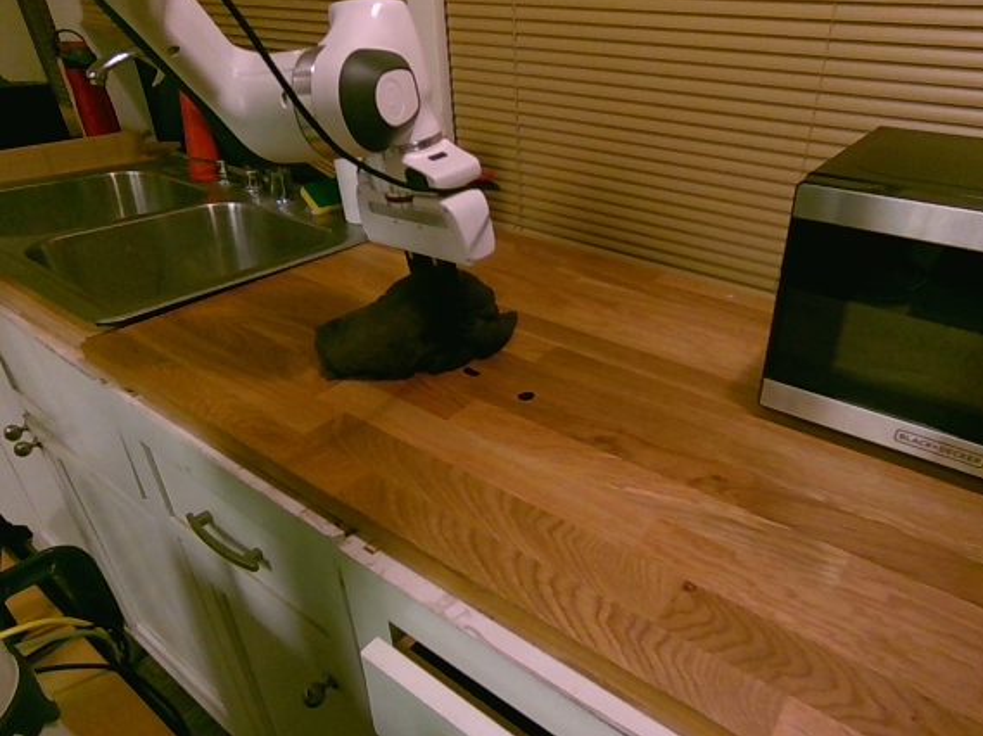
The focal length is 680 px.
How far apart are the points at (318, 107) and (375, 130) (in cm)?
4.8
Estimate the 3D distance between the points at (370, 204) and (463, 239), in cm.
16.9
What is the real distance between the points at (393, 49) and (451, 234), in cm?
17.6
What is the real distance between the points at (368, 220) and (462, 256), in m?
0.167
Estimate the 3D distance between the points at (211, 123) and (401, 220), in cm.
20.8
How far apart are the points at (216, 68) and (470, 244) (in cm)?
26.3
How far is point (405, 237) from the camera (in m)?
0.765
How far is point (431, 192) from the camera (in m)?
0.669
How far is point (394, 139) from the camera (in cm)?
61.7
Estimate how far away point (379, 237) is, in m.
0.804
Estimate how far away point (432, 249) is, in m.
0.738
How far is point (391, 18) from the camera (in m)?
0.627
